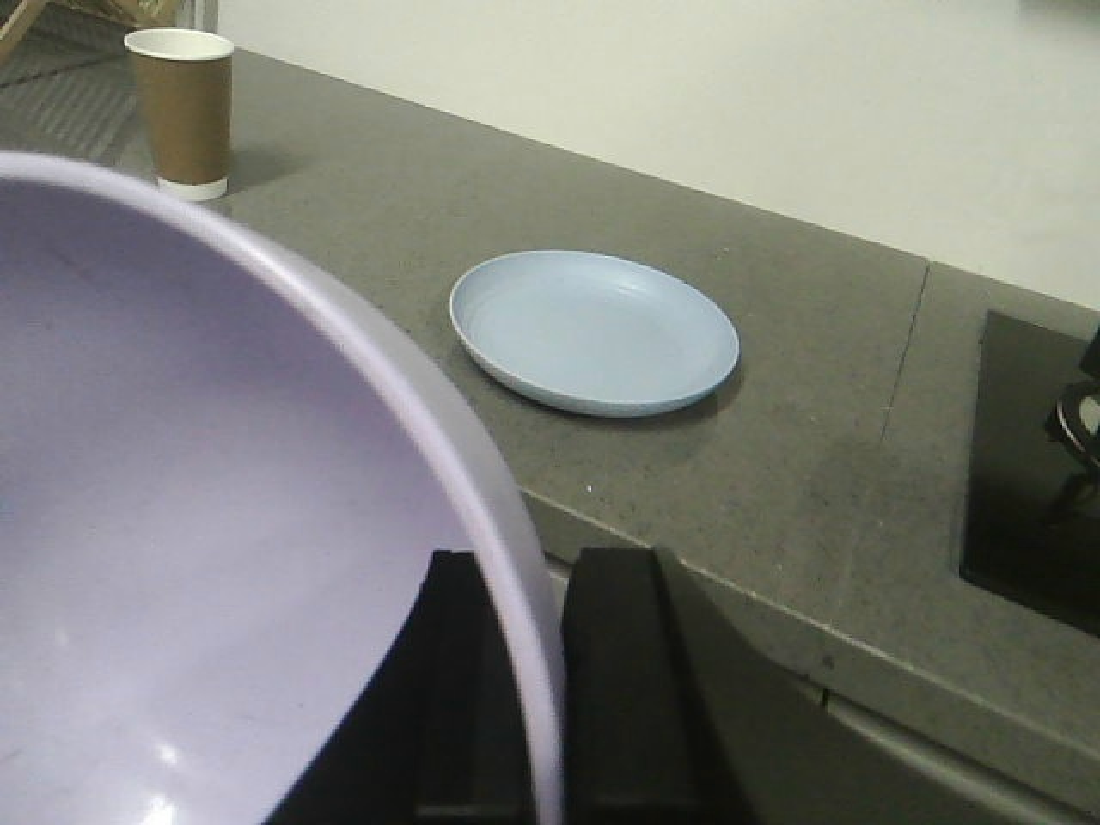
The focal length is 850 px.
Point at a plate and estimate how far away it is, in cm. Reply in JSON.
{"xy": [590, 334], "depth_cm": 67.4}
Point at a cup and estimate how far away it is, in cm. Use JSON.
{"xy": [181, 64], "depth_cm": 71.6}
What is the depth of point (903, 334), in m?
0.771
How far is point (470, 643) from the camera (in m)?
0.092
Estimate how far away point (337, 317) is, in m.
0.088
